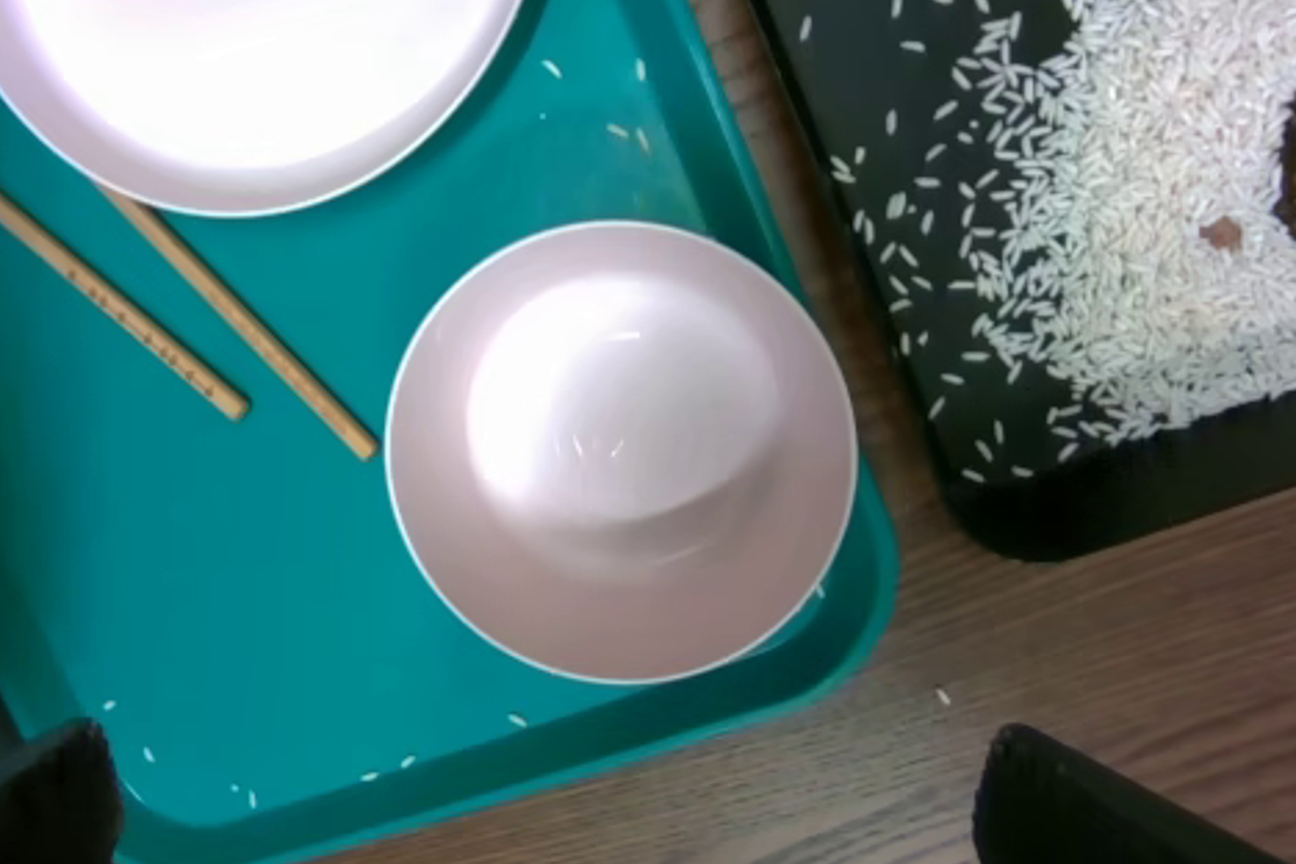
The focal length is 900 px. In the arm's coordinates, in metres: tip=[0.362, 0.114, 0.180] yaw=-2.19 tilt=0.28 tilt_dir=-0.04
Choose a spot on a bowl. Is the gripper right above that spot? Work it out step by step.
Bowl: pixel (621, 444)
Spot straight below the gripper: (641, 441)
Error right in the picture: about -0.005 m
Error up in the picture: about -0.001 m
Picture right, in the arm's axes = (cos(yaw), sin(yaw)) = (cos(-2.19), sin(-2.19)) = (-0.580, -0.814)
Picture up, in the arm's axes = (-sin(yaw), cos(yaw)) = (0.814, -0.580)
Move = error right * picture right + error up * picture up = -0.005 * (-0.580, -0.814) + (-0.001) * (0.814, -0.580) = (0.002, 0.005) m
New position = tip + move = (0.362, 0.114) + (0.002, 0.005) = (0.364, 0.119) m
Distance to move = sqrt(0.002^2 + 0.005^2) = 0.005 m
Lined up (within 0.02 m)? 0.005 < 0.02, so yes
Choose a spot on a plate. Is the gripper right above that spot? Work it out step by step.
Plate: pixel (234, 76)
Spot straight below the gripper: (641, 441)
Error right in the picture: about -0.127 m
Error up in the picture: about 0.108 m
Picture right, in the arm's axes = (cos(yaw), sin(yaw)) = (cos(-2.19), sin(-2.19)) = (-0.580, -0.814)
Picture up, in the arm's axes = (-sin(yaw), cos(yaw)) = (0.814, -0.580)
Move = error right * picture right + error up * picture up = -0.127 * (-0.580, -0.814) + 0.108 * (0.814, -0.580) = (0.162, 0.041) m
New position = tip + move = (0.362, 0.114) + (0.162, 0.041) = (0.524, 0.155) m
Distance to move = sqrt(0.162^2 + 0.041^2) = 0.167 m
Lined up (within 0.02 m)? 0.167 >= 0.02, so no
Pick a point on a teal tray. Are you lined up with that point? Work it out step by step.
Teal tray: pixel (198, 602)
Spot straight below the gripper: (641, 441)
Error right in the picture: about -0.153 m
Error up in the picture: about -0.065 m
Picture right, in the arm's axes = (cos(yaw), sin(yaw)) = (cos(-2.19), sin(-2.19)) = (-0.580, -0.814)
Picture up, in the arm's axes = (-sin(yaw), cos(yaw)) = (0.814, -0.580)
Move = error right * picture right + error up * picture up = -0.153 * (-0.580, -0.814) + (-0.065) * (0.814, -0.580) = (0.036, 0.162) m
New position = tip + move = (0.362, 0.114) + (0.036, 0.162) = (0.398, 0.276) m
Distance to move = sqrt(0.036^2 + 0.162^2) = 0.166 m
Lined up (within 0.02 m)? 0.166 >= 0.02, so no
